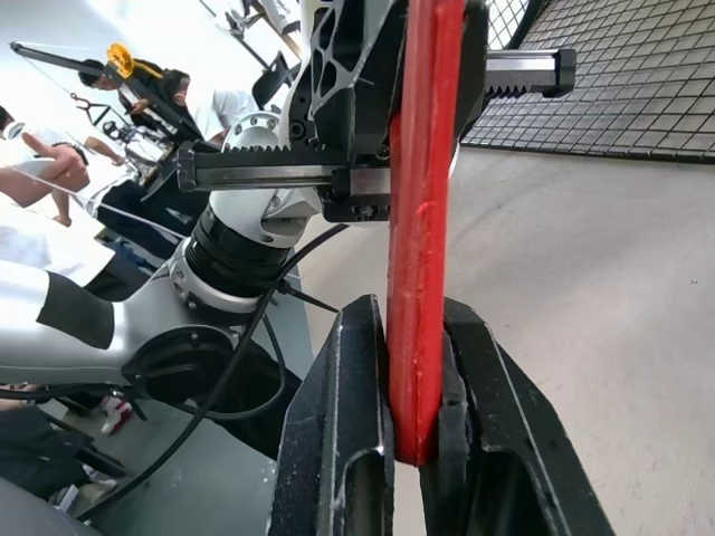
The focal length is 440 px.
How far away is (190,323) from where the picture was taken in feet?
0.955

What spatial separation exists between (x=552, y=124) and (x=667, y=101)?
71mm

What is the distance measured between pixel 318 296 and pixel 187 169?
0.817ft

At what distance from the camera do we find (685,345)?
16.7cm

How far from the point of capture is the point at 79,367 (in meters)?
0.273

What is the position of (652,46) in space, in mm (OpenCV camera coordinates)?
(186, -137, 271)

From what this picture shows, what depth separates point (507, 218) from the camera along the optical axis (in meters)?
0.282

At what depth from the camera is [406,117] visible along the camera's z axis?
0.058 m

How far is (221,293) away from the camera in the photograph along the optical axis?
11.17 inches

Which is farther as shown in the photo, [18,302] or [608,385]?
[18,302]

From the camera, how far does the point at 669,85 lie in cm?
24.6

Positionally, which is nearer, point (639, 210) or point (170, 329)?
point (639, 210)

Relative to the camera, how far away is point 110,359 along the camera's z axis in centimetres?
28.3

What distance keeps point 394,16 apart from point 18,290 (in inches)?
11.07

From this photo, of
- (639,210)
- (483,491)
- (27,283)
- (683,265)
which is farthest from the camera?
(27,283)

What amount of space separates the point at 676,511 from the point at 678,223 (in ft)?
0.405

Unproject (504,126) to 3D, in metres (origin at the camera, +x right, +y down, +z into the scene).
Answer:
(0.117, -0.109, 0.340)

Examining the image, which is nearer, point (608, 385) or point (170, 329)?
point (608, 385)

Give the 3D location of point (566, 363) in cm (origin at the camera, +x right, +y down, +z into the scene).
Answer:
(9.6, 4.3, 19.6)

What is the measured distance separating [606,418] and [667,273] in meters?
0.070

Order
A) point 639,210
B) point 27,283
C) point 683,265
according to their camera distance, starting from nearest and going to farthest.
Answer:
point 683,265
point 639,210
point 27,283

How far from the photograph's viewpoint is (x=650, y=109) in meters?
0.247

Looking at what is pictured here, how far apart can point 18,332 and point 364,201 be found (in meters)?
0.237
